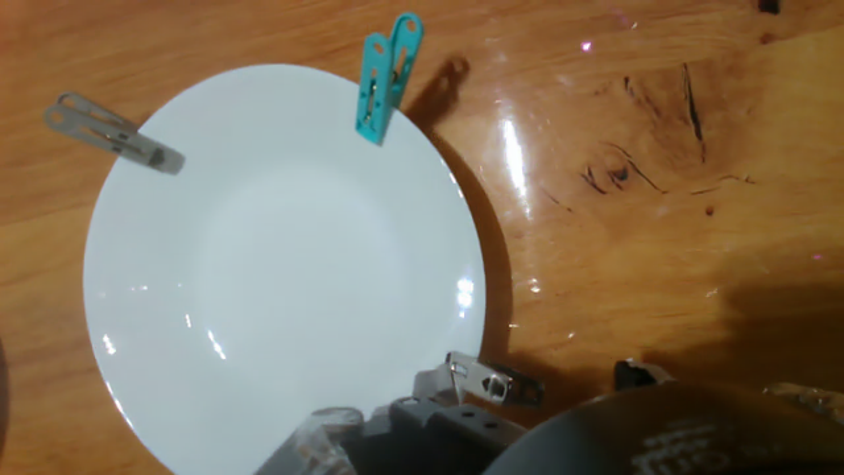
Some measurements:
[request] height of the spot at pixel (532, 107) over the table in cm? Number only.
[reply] 0.0
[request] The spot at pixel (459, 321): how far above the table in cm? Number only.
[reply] 2.9
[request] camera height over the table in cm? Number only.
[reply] 27.8
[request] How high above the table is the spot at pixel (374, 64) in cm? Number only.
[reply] 6.0
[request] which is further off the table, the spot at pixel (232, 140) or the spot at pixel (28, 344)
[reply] spot at pixel (232, 140)
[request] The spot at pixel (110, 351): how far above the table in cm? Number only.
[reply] 3.2
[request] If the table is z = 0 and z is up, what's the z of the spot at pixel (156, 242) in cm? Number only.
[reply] 2.0
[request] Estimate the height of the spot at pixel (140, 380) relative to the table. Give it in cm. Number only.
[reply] 2.8
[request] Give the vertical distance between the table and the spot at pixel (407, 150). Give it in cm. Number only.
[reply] 2.9
